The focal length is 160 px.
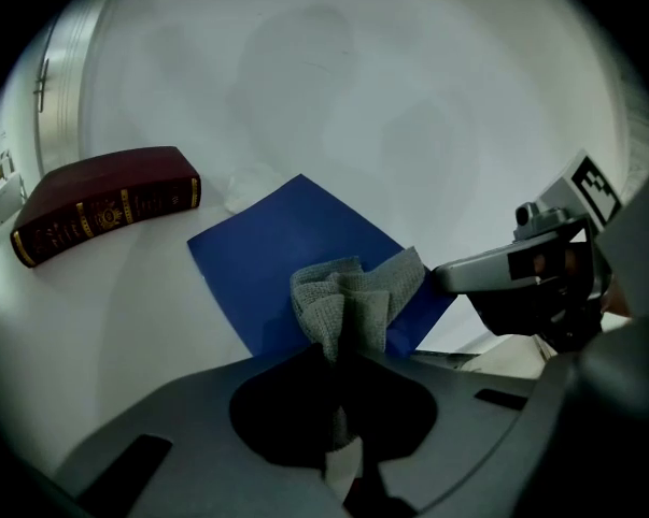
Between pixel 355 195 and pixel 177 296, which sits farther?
pixel 355 195

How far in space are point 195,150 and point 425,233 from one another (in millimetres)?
612

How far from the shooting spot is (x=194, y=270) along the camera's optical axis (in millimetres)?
123

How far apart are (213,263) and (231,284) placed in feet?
0.087

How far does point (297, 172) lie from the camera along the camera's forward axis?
0.324 metres

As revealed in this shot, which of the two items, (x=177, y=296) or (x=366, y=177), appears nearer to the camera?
(x=177, y=296)

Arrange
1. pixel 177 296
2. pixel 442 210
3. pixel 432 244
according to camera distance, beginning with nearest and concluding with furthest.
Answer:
pixel 177 296
pixel 442 210
pixel 432 244

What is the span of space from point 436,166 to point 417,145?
67 millimetres

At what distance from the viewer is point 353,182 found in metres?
0.334

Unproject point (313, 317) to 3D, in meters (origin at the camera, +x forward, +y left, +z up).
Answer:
(0.100, 0.007, -0.037)

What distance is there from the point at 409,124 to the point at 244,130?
13.09 inches

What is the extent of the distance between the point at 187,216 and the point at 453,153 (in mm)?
497

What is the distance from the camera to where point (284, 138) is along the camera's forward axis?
0.280 m

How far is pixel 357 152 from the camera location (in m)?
0.294

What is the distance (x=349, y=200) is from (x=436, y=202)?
21.9cm

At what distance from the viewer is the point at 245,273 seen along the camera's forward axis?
135mm

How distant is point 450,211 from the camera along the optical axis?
35.3cm

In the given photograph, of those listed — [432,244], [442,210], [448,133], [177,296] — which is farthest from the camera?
[432,244]

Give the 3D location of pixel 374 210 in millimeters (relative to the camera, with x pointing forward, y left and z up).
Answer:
(370, -117, 117)

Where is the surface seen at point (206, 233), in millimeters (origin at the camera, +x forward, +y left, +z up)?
(148, 124, 27)

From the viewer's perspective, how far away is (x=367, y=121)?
0.841ft

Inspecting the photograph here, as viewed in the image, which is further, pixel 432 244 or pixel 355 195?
pixel 432 244

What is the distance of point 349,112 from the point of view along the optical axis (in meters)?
0.247
